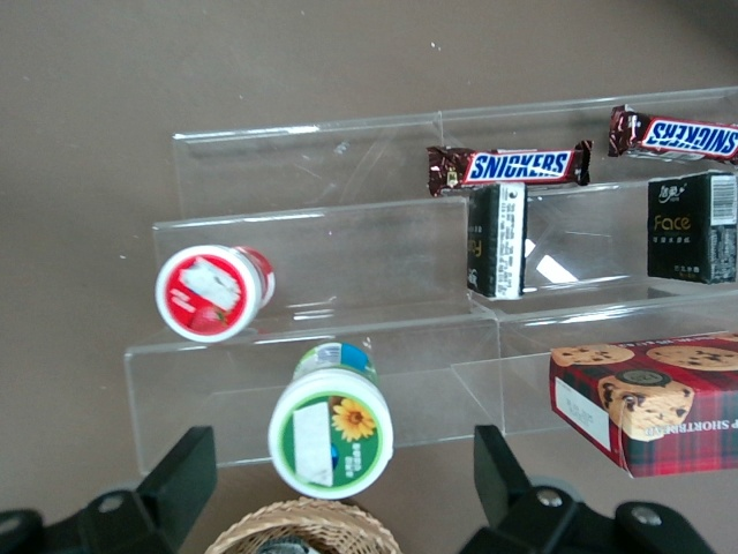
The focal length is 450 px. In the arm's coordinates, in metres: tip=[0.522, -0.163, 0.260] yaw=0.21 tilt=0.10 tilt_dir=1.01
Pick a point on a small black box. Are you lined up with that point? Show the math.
Small black box: pixel (693, 227)
Where the gripper would land: (346, 395)
Gap right in the image ≈ 0.236 m
Gap up in the image ≈ 0.075 m
Image right, in the arm's axes = (cos(yaw), sin(yaw)) = (cos(0.21), sin(0.21)) = (0.978, 0.208)
Image up, in the arm's axes = (-sin(yaw), cos(yaw)) = (-0.208, 0.978)
Move = gap right × image right + gap up × image up = 0.236 × (0.978, 0.208) + 0.075 × (-0.208, 0.978) = (0.215, 0.122) m
New position = tip + move = (0.522, -0.163) + (0.215, 0.122) = (0.737, -0.041) m
Distance to move = √(0.215² + 0.122²) = 0.247 m
Lined up (within 0.02 m)? 0.247 ≥ 0.02, so no
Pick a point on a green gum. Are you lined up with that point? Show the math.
Green gum: pixel (330, 429)
Where the gripper would land: (346, 395)
Gap right in the image ≈ -0.007 m
Gap up in the image ≈ -0.014 m
Image right, in the arm's axes = (cos(yaw), sin(yaw)) = (cos(0.21), sin(0.21)) = (0.978, 0.208)
Image up, in the arm's axes = (-sin(yaw), cos(yaw)) = (-0.208, 0.978)
Move = gap right × image right + gap up × image up = -0.007 × (0.978, 0.208) + (-0.014) × (-0.208, 0.978) = (-0.004, -0.015) m
New position = tip + move = (0.522, -0.163) + (-0.004, -0.015) = (0.518, -0.178) m
Distance to move = √((-0.004)² + (-0.015)²) = 0.016 m
Lined up (within 0.02 m)? 0.016 < 0.02, so yes
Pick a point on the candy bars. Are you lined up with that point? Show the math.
Candy bars: pixel (507, 167)
Where the gripper would land: (346, 395)
Gap right in the image ≈ 0.140 m
Gap up in the image ≈ 0.132 m
Image right, in the arm's axes = (cos(yaw), sin(yaw)) = (cos(0.21), sin(0.21)) = (0.978, 0.208)
Image up, in the arm's axes = (-sin(yaw), cos(yaw)) = (-0.208, 0.978)
Move = gap right × image right + gap up × image up = 0.140 × (0.978, 0.208) + 0.132 × (-0.208, 0.978) = (0.109, 0.158) m
New position = tip + move = (0.522, -0.163) + (0.109, 0.158) = (0.631, -0.005) m
Distance to move = √(0.109² + 0.158²) = 0.192 m
Lined up (within 0.02 m)? 0.192 ≥ 0.02, so no
